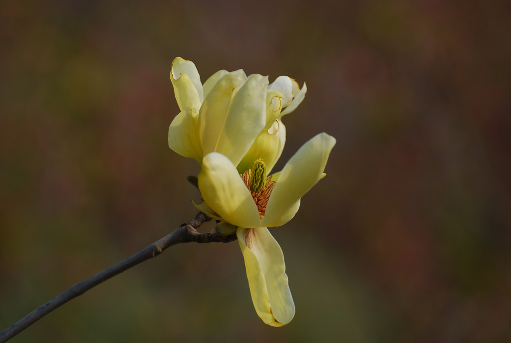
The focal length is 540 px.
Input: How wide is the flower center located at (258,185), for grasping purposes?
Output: 1.9 cm
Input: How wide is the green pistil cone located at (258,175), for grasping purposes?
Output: 0.9 cm
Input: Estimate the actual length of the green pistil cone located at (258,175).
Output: 2.2 cm
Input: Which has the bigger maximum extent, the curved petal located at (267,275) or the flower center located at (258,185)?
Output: the curved petal
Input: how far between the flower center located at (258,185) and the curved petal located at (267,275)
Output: 6.4 cm
